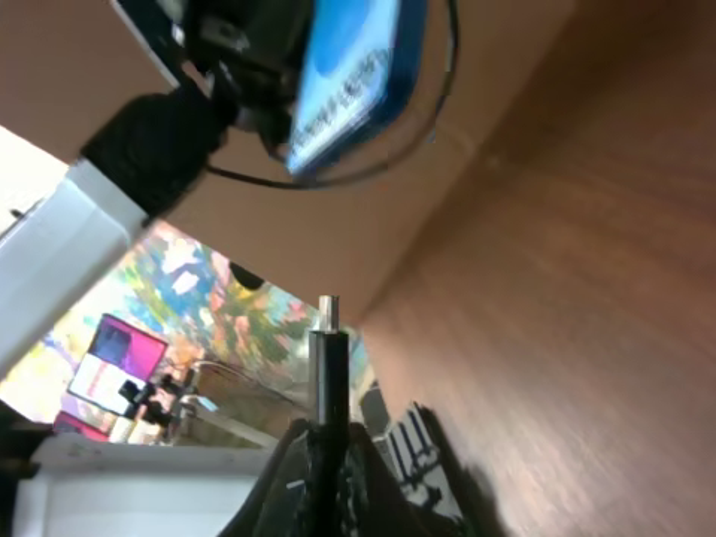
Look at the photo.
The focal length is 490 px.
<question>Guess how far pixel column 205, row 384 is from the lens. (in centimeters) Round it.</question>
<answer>Depth: 231 cm.</answer>
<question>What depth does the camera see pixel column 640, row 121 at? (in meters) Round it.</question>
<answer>Pixel column 640, row 121 sits about 0.53 m away.</answer>
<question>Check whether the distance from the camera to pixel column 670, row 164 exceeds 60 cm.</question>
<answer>no</answer>
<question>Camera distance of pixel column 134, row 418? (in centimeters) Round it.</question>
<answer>Maybe 195 cm.</answer>
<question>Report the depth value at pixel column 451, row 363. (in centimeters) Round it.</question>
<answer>Approximately 60 cm.</answer>
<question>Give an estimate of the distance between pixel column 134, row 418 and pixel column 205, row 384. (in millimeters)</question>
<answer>I'd say 409 mm.</answer>
